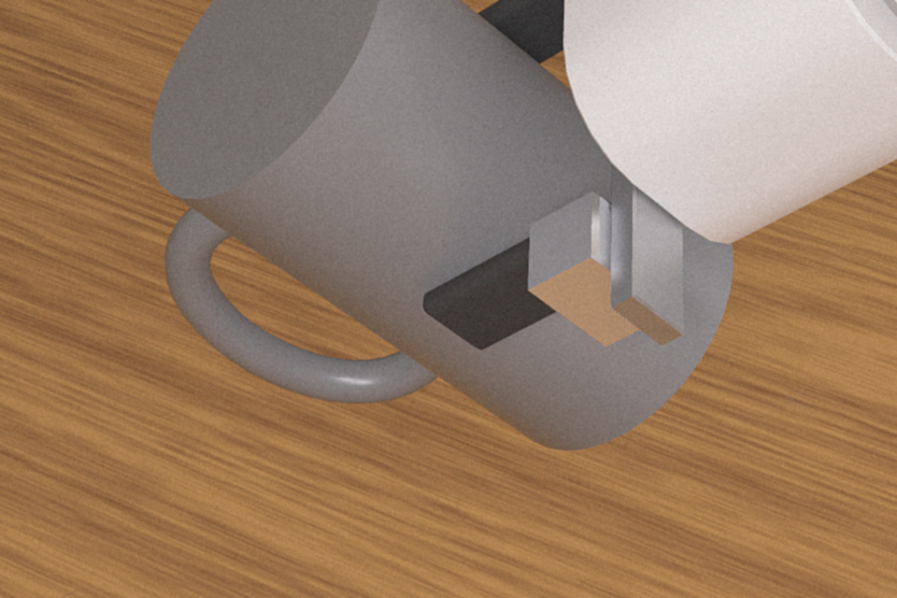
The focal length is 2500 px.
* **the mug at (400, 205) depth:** 478mm
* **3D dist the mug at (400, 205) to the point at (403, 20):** 35mm
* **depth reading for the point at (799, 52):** 435mm
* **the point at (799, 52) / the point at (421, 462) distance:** 537mm
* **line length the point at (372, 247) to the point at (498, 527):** 457mm
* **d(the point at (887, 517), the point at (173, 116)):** 496mm
